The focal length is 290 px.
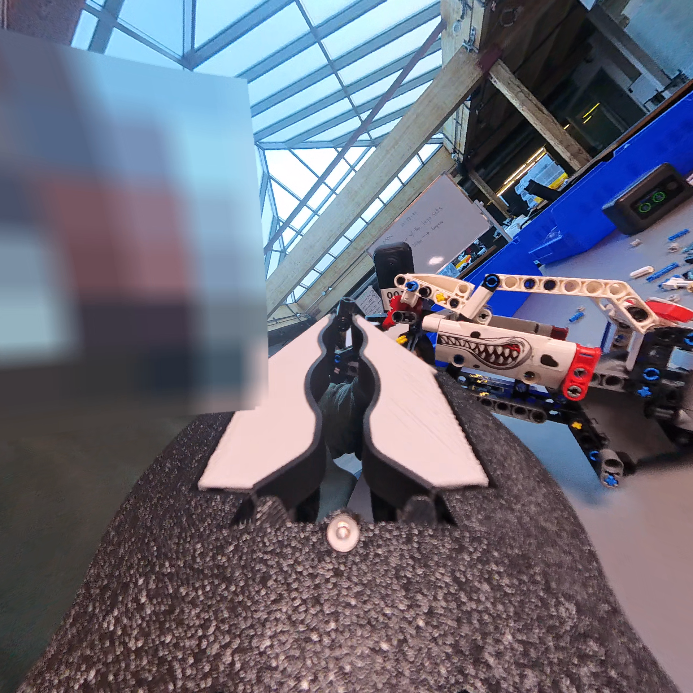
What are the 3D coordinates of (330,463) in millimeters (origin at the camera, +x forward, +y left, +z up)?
(440, 25, -178)

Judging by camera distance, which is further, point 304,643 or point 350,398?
point 350,398

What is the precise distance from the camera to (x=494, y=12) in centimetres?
408.8

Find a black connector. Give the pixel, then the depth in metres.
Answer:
(344, 311), 0.142 metres

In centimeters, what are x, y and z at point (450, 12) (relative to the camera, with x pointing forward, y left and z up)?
(433.9, -155.4, 498.5)

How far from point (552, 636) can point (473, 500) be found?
22 mm

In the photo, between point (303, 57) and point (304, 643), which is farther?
point (303, 57)

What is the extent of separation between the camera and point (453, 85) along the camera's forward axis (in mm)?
4695

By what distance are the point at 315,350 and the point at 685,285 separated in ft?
1.04

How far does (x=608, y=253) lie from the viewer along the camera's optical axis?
445 mm

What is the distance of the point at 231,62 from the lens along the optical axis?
426.7 centimetres

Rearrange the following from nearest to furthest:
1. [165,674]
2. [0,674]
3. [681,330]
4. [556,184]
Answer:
[165,674], [681,330], [0,674], [556,184]

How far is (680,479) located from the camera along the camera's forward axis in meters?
0.13

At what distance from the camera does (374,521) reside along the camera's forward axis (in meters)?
0.28

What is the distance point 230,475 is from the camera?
0.07 metres

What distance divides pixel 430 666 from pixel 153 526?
5.2cm

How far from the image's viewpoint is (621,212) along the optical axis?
42.4cm

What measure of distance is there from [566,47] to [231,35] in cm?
552.3
